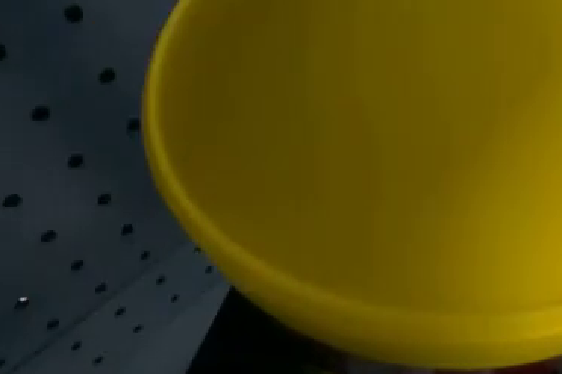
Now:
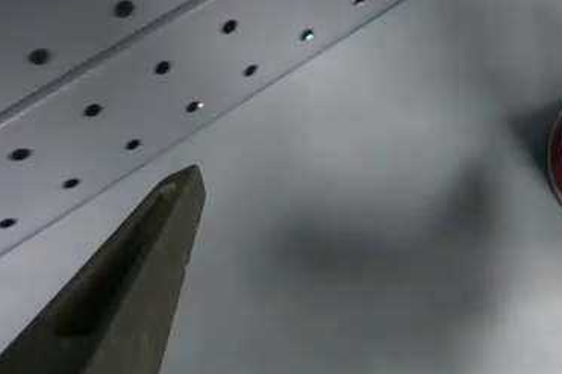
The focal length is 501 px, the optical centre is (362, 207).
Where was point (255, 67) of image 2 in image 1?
[141, 322]
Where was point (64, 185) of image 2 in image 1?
out of view
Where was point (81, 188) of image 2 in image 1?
out of view
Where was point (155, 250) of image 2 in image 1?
on the gripper
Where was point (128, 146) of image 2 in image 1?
out of view
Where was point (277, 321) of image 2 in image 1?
out of view
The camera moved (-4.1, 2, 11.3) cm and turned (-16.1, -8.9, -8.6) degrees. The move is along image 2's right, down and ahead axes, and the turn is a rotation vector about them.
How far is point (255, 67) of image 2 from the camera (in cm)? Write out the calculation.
Match in image 1: (141, 322)
Lens distortion: small
Corrected for the turn = (141, 322) rotated by (16.1, 8.9, 8.6) degrees = (228, 151)
Disparity in y = 151 - 67 = 84 px
Pixels from centre = 151 - 207 = -56 px
Depth = (focal length × move down - pixels from centre × move ahead) / disparity = (501 × 2 - (-56) × 11.3) / 84 = (1002 - (-632.8)) / 84 = 1634.8 / 84 = 19.5 cm
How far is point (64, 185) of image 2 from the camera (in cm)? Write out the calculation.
Match in image 1: out of view, so can't triangulate
Depth ≈ 17.9 cm
